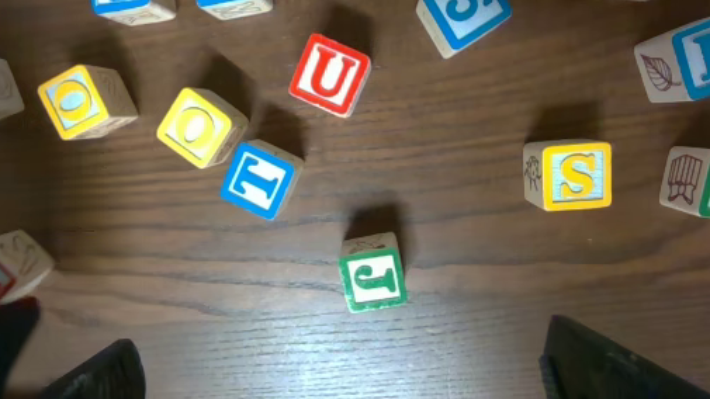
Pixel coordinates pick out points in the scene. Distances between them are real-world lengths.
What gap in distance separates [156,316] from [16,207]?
4.26 inches

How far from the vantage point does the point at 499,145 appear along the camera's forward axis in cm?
24.1

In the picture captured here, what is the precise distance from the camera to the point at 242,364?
27.3 cm

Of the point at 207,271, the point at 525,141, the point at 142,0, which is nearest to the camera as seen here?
the point at 142,0

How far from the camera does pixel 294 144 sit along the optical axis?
0.247m

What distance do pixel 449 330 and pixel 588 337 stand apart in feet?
0.608

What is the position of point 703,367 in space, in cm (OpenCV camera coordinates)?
(18.8, 9.1, 25.5)

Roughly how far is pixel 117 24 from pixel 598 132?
26.0cm

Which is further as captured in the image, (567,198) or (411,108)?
(411,108)

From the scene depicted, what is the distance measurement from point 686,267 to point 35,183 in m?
0.366

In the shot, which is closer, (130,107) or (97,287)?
(130,107)

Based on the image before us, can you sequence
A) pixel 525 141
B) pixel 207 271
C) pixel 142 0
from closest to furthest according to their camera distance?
pixel 142 0
pixel 525 141
pixel 207 271

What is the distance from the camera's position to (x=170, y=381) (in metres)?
0.278

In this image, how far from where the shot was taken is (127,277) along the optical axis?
267 millimetres

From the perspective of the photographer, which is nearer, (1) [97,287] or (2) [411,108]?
(2) [411,108]

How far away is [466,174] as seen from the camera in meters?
0.245

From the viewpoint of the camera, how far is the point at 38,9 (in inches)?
9.51

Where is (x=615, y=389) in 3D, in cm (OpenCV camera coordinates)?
(4.1, 3.0, 7.4)

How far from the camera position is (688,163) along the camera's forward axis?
221 mm

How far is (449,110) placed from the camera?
23.9 cm

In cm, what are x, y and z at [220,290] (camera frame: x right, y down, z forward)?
(-8.0, 5.4, 26.5)

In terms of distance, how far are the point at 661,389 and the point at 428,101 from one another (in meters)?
0.190

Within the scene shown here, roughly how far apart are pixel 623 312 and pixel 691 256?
1.73 inches
